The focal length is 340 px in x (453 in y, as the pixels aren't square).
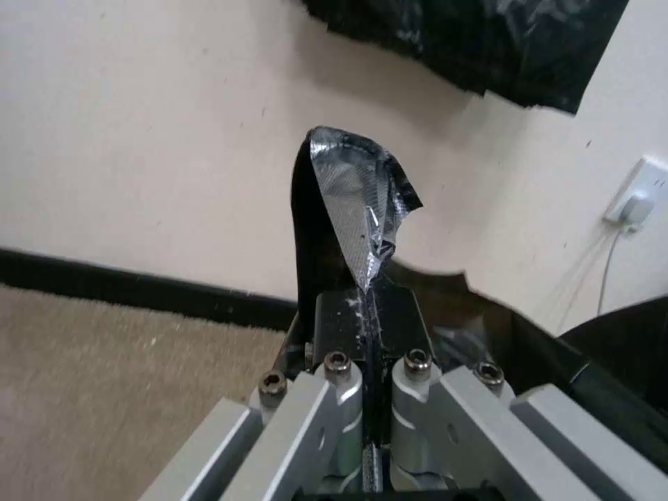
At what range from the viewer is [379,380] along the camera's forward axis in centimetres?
10.9

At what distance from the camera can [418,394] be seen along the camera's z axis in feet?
0.311

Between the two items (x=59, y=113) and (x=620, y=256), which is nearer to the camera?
(x=59, y=113)

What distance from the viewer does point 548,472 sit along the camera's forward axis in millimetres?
63

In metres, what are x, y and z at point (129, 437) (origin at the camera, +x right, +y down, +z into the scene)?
(-0.265, 0.177, 0.436)

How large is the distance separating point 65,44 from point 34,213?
18.8 cm

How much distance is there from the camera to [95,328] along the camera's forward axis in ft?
1.675

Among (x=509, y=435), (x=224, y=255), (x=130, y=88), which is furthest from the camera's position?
(x=224, y=255)

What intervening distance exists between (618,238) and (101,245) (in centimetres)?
78.1

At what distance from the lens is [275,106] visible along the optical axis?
43.8cm

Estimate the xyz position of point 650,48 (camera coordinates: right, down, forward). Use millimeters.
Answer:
(381, -187, 405)

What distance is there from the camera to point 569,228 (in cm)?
53.4

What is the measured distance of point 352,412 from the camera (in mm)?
99

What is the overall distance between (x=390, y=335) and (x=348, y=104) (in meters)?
0.377

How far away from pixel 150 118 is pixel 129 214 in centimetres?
11.6

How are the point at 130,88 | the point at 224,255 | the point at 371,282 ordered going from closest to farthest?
the point at 371,282 < the point at 130,88 < the point at 224,255

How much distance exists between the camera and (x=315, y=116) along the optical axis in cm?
45.2

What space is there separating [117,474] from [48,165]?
0.304 meters

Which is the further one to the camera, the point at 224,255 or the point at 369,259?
the point at 224,255

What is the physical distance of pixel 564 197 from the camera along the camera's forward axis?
19.76 inches

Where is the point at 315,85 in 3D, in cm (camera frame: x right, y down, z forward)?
(-2.3, -16.3, 43.3)

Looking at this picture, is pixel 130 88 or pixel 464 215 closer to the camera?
pixel 130 88

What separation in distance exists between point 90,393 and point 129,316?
10.9cm
